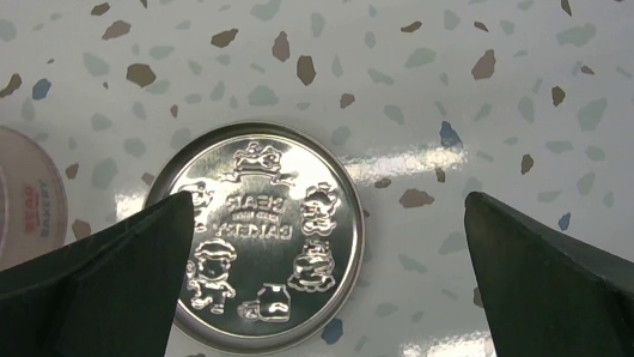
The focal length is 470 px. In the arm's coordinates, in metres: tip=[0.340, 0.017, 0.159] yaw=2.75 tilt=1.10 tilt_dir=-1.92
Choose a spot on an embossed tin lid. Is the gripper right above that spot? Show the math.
Embossed tin lid: pixel (276, 253)
Going straight down, the gripper lands at: (349, 227)
Error right in the picture ≈ -0.046 m
Error up in the picture ≈ -0.016 m
Picture right, in the arm's axes = (cos(yaw), sin(yaw)) = (cos(2.75), sin(2.75)) = (-0.924, 0.382)
Picture up, in the arm's axes = (-sin(yaw), cos(yaw)) = (-0.382, -0.924)
Move = error right · picture right + error up · picture up = -0.046 · (-0.924, 0.382) + (-0.016) · (-0.382, -0.924) = (0.049, -0.003) m
New position = tip + move = (0.340, 0.017) + (0.049, -0.003) = (0.389, 0.014) m
Distance to move = √(0.049² + (-0.003)²) = 0.049 m
Lined up (within 0.02 m)? 0.049 ≥ 0.02, so no
